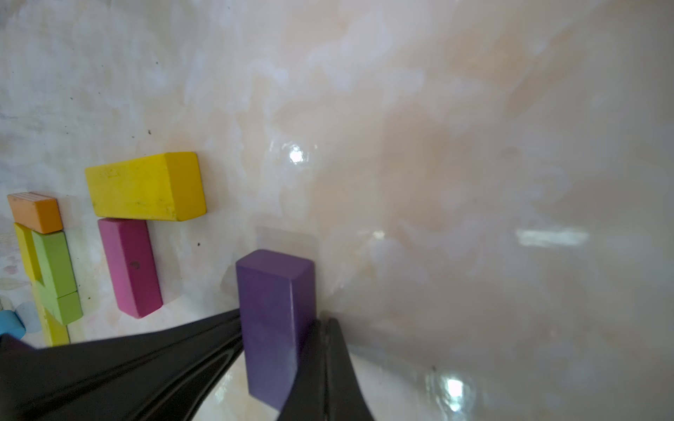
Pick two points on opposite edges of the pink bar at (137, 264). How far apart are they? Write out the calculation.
True size ≈ 2.9 cm
Endpoints: (109, 271), (154, 261)
Size in pixels = sqrt((154 - 109)^2 + (271 - 261)^2) = 46 px
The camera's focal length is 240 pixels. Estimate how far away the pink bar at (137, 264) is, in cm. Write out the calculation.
Depth = focal length * true size / size in pixels = 240 * 2.9 / 46 = 15.1 cm
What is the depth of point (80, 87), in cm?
16.7
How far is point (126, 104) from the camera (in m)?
0.143
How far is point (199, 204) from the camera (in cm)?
11.8
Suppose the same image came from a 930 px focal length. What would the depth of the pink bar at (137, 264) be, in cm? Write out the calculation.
Depth = focal length * true size / size in pixels = 930 * 2.9 / 46 = 58.6 cm
